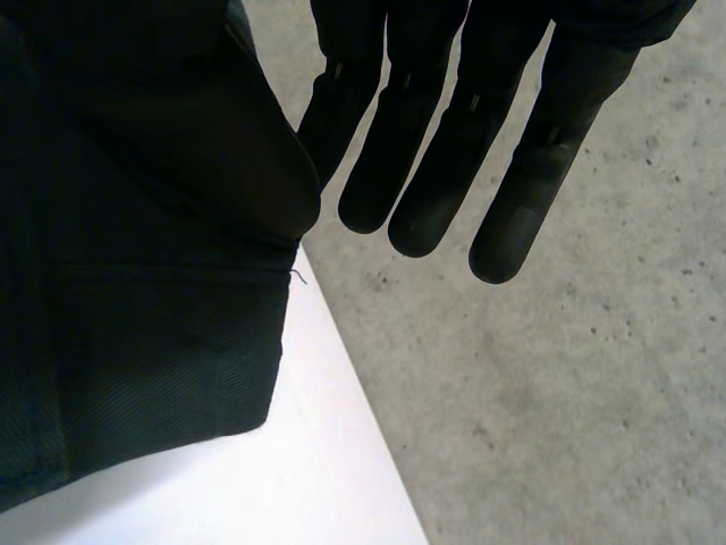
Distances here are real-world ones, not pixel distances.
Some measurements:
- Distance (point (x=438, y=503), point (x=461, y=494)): 2.8cm.
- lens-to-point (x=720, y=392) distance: 43.8cm.
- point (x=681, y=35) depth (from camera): 46.9cm.
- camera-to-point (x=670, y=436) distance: 44.7cm.
